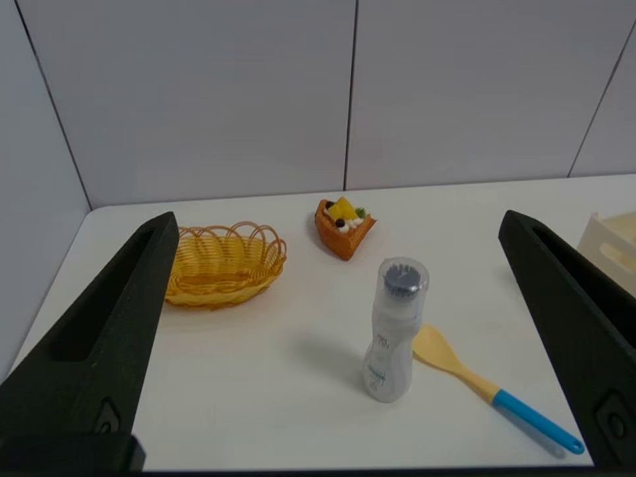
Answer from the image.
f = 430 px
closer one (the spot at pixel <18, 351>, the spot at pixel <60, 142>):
The spot at pixel <18, 351>
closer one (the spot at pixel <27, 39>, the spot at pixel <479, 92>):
The spot at pixel <27, 39>
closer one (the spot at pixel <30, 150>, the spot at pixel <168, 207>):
The spot at pixel <30, 150>
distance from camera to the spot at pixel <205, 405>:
16 inches
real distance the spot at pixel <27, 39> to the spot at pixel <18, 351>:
14 inches
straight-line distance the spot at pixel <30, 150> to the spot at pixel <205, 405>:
14 inches
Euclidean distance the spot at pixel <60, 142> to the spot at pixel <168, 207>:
7 inches
